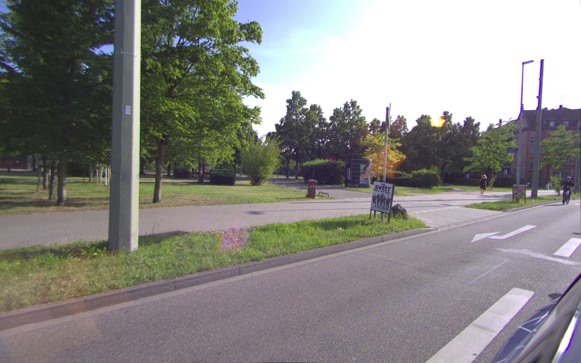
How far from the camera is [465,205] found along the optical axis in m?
15.3

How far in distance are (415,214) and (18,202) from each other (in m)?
13.4

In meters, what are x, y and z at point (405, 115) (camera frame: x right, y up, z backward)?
(21.29, 10.85, -54.03)

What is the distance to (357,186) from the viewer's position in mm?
27466

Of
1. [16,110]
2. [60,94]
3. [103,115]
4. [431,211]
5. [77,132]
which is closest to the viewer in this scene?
[16,110]

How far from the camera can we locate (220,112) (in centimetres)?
1303

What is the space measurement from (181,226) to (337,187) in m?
21.8

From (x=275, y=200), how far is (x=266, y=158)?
1579cm

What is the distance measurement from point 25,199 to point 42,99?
4520 mm

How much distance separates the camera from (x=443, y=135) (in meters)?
55.9

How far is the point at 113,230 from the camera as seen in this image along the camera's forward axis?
191 inches

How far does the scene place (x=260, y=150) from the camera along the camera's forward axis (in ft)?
90.1

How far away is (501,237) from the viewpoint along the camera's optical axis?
7.73 m

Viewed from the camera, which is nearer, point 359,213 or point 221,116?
point 359,213

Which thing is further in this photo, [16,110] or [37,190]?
[37,190]

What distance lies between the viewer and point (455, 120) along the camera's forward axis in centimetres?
5515

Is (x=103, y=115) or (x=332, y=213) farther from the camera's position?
(x=103, y=115)

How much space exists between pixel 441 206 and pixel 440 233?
6.55 m

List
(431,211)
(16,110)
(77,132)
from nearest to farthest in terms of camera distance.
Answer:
(16,110)
(77,132)
(431,211)

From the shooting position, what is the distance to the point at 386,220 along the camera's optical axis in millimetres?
8713

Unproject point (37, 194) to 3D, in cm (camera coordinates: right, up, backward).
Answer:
(-1072, -67, -1296)

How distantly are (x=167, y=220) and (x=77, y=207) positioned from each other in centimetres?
343

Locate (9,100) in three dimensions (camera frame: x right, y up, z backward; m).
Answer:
(-8.90, 2.39, -9.65)
